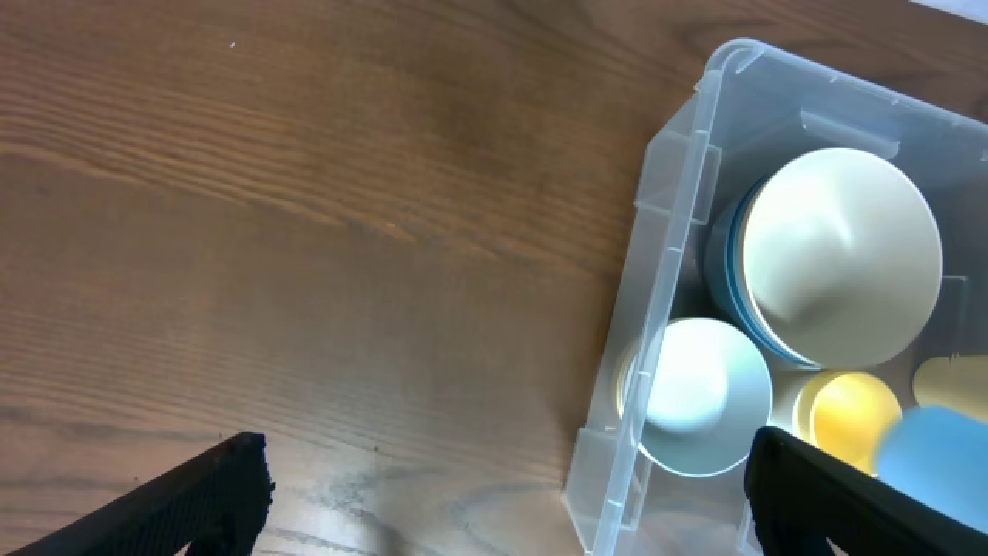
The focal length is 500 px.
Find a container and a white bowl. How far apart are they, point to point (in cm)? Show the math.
Container: pixel (777, 107), depth ≈ 38.8 cm
White bowl: pixel (839, 241), depth ≈ 41.8 cm
Difference in the image plane ≈ 12.4 cm
Depth difference = 41.8 - 38.8 = 3.0 cm
Distance = √(difference in the image plane² + depth difference²) = √(12.4² + 3.0²) = 12.8 cm
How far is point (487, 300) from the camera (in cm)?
43.7
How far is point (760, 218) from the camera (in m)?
0.398
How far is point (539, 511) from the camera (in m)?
0.434
